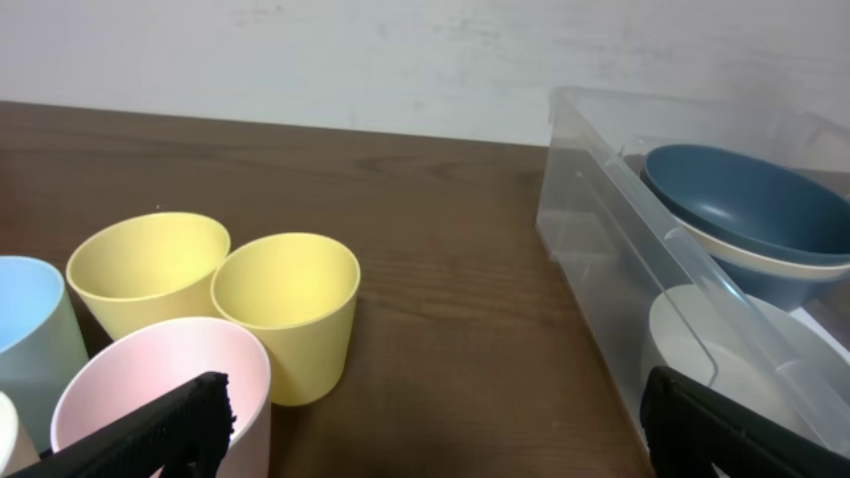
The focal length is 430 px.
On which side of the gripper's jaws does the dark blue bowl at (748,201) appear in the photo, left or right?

right

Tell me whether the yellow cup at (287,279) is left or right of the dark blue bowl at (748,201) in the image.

left

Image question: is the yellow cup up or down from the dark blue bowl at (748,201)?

down

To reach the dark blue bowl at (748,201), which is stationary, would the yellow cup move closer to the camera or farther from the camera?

farther

